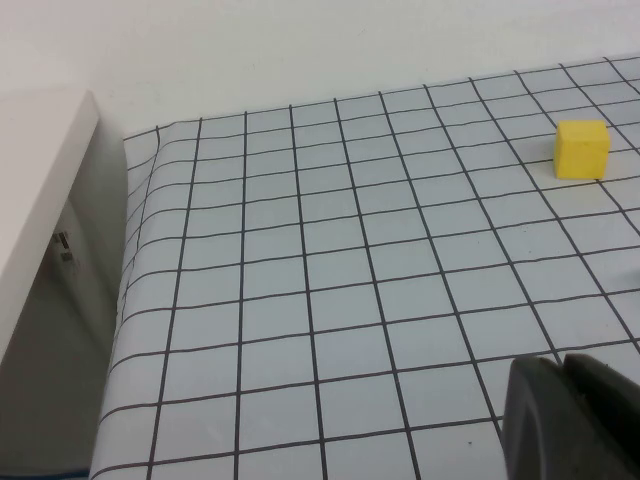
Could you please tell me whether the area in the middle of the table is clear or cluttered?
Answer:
The middle of the table is clear, with no objects on it.
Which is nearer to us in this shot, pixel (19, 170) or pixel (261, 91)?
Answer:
Pixel (19, 170).
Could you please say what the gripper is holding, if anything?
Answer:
Nothing that can be seen
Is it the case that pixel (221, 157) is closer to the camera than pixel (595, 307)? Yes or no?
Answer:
No.
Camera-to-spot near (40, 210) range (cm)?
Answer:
52.6 cm.
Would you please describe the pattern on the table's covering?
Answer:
It has a grid of thin dark lines on a white background.
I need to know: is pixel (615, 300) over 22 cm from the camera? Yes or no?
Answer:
Yes.
